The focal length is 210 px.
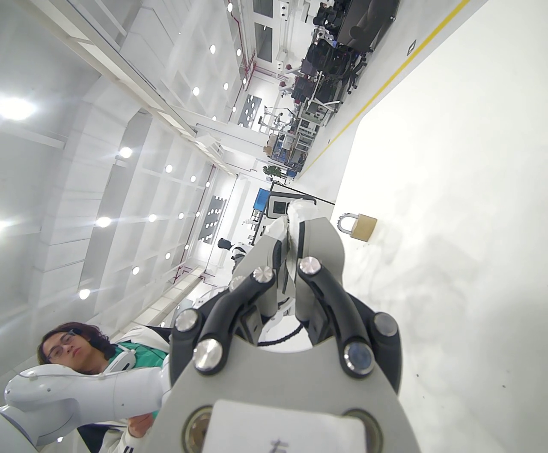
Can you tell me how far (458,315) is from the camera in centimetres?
17.3

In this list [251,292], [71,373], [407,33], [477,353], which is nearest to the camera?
[251,292]

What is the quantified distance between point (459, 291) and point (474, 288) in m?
0.01

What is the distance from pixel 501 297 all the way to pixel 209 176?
656.6 cm

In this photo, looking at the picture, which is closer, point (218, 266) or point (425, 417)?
point (425, 417)

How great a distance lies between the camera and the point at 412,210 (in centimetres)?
27.5

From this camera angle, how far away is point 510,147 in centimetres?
16.7

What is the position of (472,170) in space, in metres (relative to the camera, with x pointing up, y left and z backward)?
(0.049, -0.191, -0.200)

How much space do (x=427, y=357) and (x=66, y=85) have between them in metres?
3.51

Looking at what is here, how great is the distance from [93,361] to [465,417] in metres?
1.06

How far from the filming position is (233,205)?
6.21 m

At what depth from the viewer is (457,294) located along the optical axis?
180 millimetres

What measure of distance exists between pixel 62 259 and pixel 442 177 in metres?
4.14

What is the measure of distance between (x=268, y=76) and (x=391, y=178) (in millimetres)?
6948

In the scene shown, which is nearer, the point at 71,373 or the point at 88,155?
the point at 71,373

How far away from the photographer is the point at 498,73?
190 millimetres

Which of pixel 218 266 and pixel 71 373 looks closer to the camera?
pixel 71 373

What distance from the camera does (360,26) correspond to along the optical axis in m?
3.02

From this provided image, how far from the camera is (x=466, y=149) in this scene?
214 mm

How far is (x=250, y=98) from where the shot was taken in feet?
19.54

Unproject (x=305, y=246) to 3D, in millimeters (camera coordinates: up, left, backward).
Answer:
(-13, -13, -105)

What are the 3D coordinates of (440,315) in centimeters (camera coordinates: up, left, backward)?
(-9.0, -15.1, -19.1)

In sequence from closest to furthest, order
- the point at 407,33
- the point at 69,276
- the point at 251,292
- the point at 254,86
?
the point at 251,292, the point at 407,33, the point at 69,276, the point at 254,86
